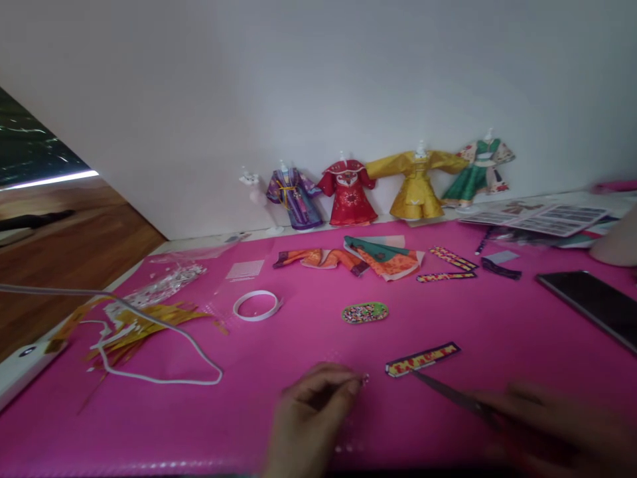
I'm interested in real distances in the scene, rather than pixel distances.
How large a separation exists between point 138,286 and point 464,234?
829mm

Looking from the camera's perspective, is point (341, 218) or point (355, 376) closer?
point (355, 376)

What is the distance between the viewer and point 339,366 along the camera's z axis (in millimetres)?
219

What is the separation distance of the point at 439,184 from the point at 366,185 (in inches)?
8.50

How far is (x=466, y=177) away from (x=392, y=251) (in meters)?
0.350

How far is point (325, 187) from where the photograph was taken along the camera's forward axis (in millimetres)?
564

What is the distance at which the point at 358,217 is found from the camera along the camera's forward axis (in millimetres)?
602

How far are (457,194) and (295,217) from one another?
0.487m

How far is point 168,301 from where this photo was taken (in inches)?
18.44

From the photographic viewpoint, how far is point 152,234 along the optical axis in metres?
0.730

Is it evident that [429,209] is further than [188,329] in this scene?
Yes

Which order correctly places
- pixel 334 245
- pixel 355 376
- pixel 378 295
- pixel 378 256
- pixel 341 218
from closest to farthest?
pixel 355 376 < pixel 378 295 < pixel 378 256 < pixel 334 245 < pixel 341 218

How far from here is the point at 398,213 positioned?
56.8 centimetres

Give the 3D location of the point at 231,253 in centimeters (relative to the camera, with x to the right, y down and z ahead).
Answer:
(-24.5, 5.4, 60.7)

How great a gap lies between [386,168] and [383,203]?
0.146 m

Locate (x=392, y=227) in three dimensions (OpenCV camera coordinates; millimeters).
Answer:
(214, -43, 586)

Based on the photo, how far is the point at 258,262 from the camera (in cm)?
54.6

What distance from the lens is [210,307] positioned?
425mm

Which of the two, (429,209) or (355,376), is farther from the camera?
(429,209)

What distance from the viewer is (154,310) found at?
44.3 cm

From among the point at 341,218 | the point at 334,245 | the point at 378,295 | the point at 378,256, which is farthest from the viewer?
the point at 341,218

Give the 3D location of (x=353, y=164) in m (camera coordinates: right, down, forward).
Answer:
(0.090, -0.248, 0.520)

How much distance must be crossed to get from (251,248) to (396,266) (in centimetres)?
41.0
